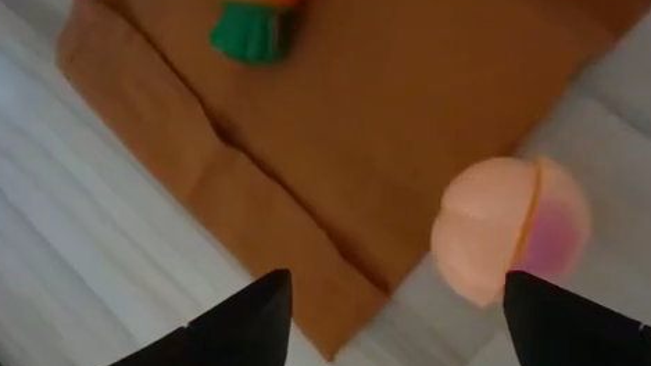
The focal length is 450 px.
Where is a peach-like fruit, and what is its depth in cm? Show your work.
Pixel: (508, 229)
Opposite edges: (431, 249), (588, 202)
Apparent span = √((588 - 431)² + (249 - 202)²) = 164 px
Actual span ≈ 5.4 cm
Depth = focal length × actual span / apparent span = 450 × 5.4 / 164 = 14.8 cm
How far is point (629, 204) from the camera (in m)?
0.163
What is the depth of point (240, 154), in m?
0.225
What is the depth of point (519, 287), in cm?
10.2
